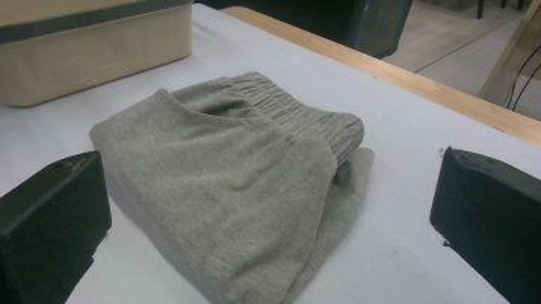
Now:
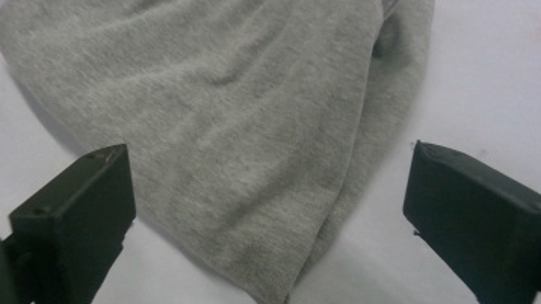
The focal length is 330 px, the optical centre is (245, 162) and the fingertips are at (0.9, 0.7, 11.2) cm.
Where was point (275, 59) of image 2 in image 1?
[273, 180]
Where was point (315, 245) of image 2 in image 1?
[286, 295]
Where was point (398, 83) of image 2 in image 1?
[345, 203]
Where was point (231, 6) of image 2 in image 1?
[249, 143]
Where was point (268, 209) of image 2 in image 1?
[260, 269]
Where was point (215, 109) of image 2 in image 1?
[233, 205]
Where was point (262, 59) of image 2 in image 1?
[265, 179]
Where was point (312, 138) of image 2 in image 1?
[290, 230]
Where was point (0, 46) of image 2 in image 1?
[97, 145]
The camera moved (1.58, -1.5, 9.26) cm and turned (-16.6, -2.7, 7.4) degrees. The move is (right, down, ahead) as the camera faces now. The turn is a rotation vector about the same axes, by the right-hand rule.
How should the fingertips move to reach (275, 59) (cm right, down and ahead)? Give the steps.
Match in image 1: (273, 180)
Lens distortion: small
With the camera's turn undone = (273, 180) rotated by (16.6, 2.7, -7.4) degrees = (286, 78)
Parallax in y = 78 - 59 = 19 px
Pixels from centre = 78 - 162 = -84 px
Depth = (focal length · move down - pixels from centre · move ahead) / parallax = (330 · (-1.5) - (-84) · 9.26) / 19 = (-495 - (-777.84)) / 19 = 282.84 / 19 = 14.9 cm
Right of the camera = (x - centre x) · depth / focal length = (275 - 245) · 14.9 / 330 = 1.4 cm
Down from the camera = (y - centre y) · depth / focal length = (59 - 162) · 14.9 / 330 = -4.7 cm
From the fingertips = (right, down, depth) - fingertips = (1.4, -4.7, 14.9) - (0.9, 0.7, 11.2) = (0.5, -5.4, 3.7) cm
Is that point where the fingertips would close? no
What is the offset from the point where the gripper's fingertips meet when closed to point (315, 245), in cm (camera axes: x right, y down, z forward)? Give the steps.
Match in image 1: (286, 295)
Lens distortion: small
With the camera's turn undone = (286, 295) rotated by (16.6, 2.7, -7.4) degrees = (309, 187)
Parallax in y = 187 - 245 = -58 px
Pixels from centre = 187 - 162 = 25 px
Depth = (focal length · move down - pixels from centre · move ahead) / parallax = (330 · (-1.5) - 25 · 9.26) / (-58) = (-495 - 231.5) / (-58) = -726.5 / (-58) = 12.5 cm
Right of the camera = (x - centre x) · depth / focal length = (315 - 245) · 12.5 / 330 = 2.7 cm
Down from the camera = (y - centre y) · depth / focal length = (245 - 162) · 12.5 / 330 = 3.1 cm
From the fingertips = (right, down, depth) - fingertips = (2.7, 3.1, 12.5) - (0.9, 0.7, 11.2) = (1.8, 2.4, 1.3) cm
Is that point where the fingertips would close? no
